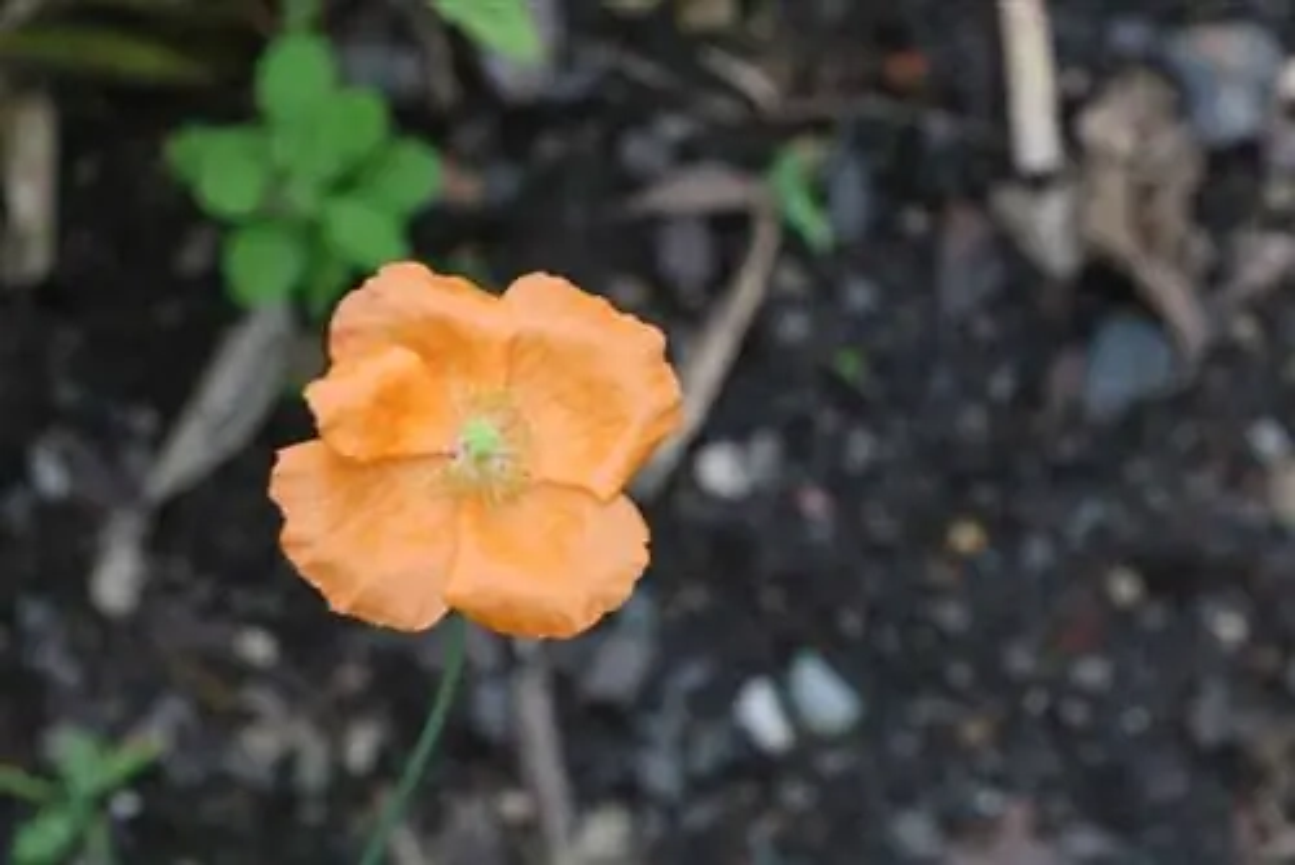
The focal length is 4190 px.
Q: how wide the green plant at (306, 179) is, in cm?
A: 4 centimeters
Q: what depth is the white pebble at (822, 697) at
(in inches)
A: 27 inches
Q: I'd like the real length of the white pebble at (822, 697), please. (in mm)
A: 15 millimeters
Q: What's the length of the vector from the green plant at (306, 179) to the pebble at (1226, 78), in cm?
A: 16 centimeters
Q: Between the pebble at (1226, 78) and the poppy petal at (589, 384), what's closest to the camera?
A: The poppy petal
